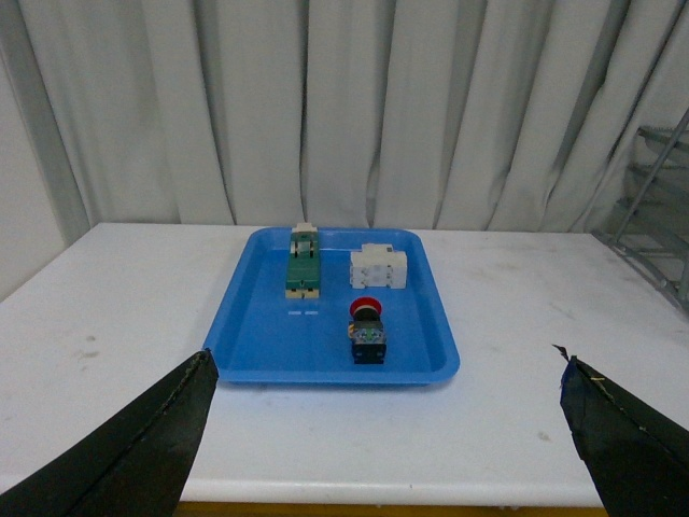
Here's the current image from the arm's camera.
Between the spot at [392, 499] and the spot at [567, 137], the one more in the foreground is the spot at [392, 499].
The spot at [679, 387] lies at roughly 45.2 centimeters from the camera.
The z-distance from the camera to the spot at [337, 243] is 68.8 centimeters.
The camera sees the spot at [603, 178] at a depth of 67.3 centimeters.
